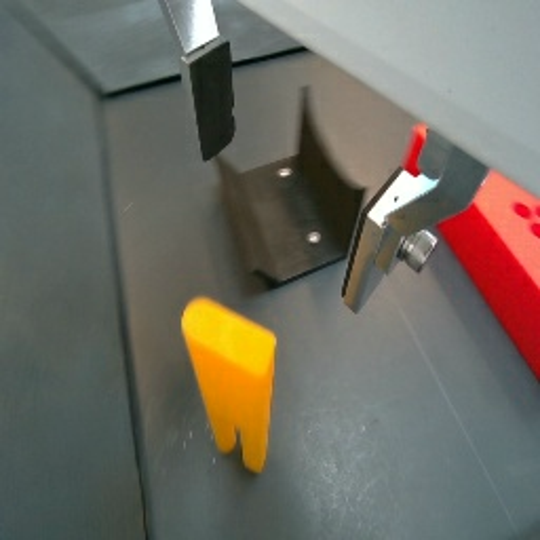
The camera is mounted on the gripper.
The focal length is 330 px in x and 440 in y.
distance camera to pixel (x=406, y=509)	23.9 cm
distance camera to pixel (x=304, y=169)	37.4 cm
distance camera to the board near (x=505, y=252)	28.7 cm
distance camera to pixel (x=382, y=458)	25.4 cm
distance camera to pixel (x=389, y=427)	26.5 cm
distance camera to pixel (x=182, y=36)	12.3 cm
